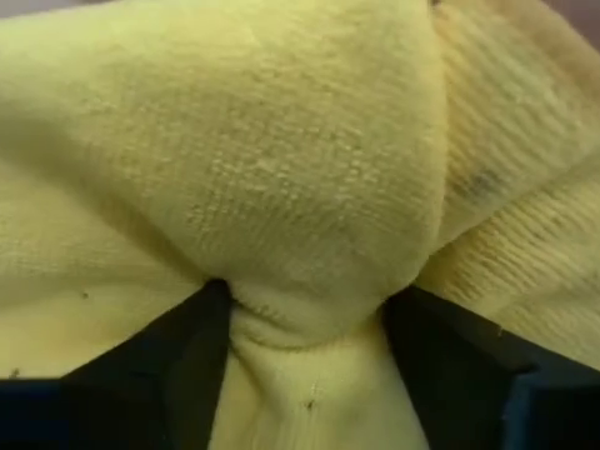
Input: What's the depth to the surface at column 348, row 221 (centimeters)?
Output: 9 centimeters
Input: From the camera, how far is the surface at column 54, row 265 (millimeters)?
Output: 93 millimeters
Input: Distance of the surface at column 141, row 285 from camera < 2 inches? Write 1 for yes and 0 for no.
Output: 0
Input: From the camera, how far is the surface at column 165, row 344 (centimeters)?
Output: 7 centimeters
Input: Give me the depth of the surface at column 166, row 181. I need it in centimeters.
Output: 8 centimeters
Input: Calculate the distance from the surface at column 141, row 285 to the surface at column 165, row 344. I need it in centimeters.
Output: 4 centimeters
